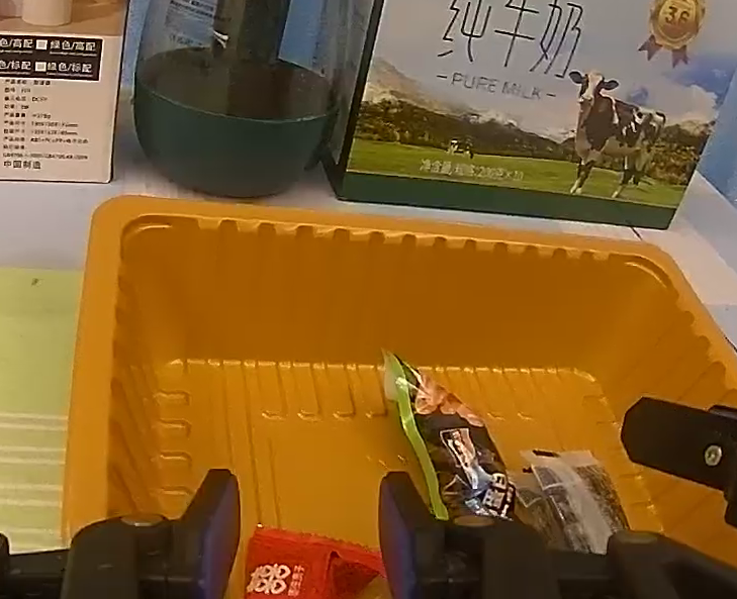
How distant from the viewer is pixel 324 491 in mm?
288

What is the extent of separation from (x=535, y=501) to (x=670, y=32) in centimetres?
34.1

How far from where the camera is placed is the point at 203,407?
30.4cm

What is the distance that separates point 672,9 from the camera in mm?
449

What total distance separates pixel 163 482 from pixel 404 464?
0.10m

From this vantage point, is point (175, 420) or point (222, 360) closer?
point (175, 420)

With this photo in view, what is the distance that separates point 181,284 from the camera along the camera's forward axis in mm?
302

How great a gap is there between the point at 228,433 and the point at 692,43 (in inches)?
15.80

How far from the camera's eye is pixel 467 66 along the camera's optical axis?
443mm

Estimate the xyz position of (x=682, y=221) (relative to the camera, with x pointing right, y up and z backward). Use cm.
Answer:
(26.4, 6.5, -59.3)

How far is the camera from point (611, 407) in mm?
363

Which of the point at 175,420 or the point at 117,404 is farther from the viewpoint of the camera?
the point at 175,420

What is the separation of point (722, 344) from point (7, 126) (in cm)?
39.3

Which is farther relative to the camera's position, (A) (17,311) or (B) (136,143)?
(B) (136,143)

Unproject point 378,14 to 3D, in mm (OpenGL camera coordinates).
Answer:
(7, 164, -414)

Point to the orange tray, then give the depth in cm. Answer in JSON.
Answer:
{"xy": [150, 312], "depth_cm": 29.7}

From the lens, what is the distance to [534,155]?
0.49 m

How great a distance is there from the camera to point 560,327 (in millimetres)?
363
